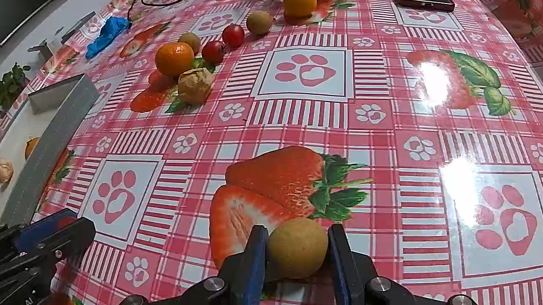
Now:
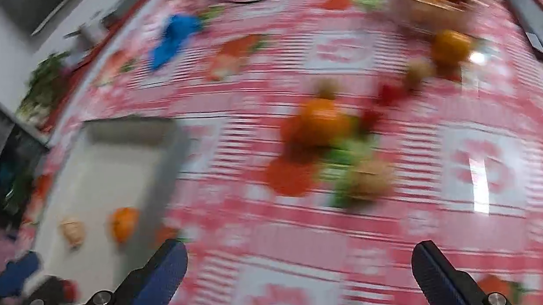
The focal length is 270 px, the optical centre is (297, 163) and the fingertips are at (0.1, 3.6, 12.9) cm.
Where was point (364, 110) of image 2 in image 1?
[204, 49]
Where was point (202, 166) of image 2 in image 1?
[98, 107]
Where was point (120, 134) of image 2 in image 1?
[52, 102]
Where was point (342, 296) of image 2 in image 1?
[158, 171]
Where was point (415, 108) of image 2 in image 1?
[256, 45]
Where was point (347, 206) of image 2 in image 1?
[181, 110]
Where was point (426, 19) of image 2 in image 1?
out of view
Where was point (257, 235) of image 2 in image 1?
[117, 141]
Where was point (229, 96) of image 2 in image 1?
[130, 63]
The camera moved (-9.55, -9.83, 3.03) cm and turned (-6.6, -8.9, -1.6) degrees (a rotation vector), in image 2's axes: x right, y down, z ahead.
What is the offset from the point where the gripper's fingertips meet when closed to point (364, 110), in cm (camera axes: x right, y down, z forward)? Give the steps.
In image 1: (204, 49)
Lens distortion: too large to triangulate
Depth by eye ≈ 21.0 cm
Right of the camera ≈ 5.3 cm
Down from the camera ≈ -4.3 cm
From the fingertips = (right, down, depth) − fingertips = (5.3, -4.3, 21.0) − (0.1, 3.6, 12.9) = (5.2, -7.9, 8.1) cm
Between the fingers? no
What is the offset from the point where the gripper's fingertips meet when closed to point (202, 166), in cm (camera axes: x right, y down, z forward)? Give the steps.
In image 1: (98, 107)
Lens distortion: too large to triangulate
Depth by eye ≈ 22.7 cm
Right of the camera ≈ -8.4 cm
Down from the camera ≈ 0.3 cm
From the fingertips = (right, down, depth) − fingertips = (-8.4, 0.3, 22.7) − (0.1, 3.6, 12.9) = (-8.5, -3.3, 9.8) cm
Between the fingers? no
